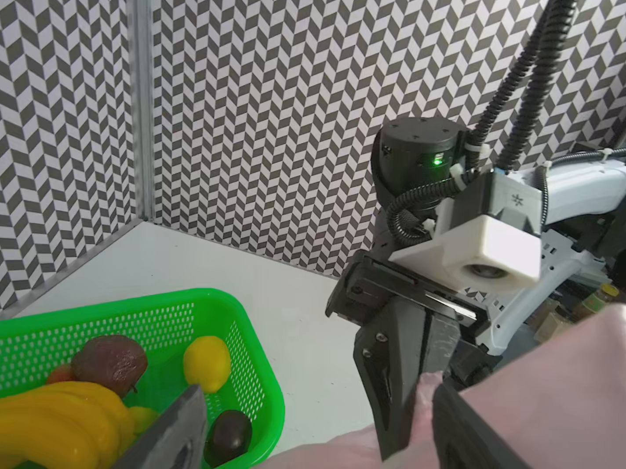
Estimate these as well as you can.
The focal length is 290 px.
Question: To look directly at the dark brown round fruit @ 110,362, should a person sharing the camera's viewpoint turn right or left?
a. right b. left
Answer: b.

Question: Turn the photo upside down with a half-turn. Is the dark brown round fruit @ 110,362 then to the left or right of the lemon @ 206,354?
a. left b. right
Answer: b.

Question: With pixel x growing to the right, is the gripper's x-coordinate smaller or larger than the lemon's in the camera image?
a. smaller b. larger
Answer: b.

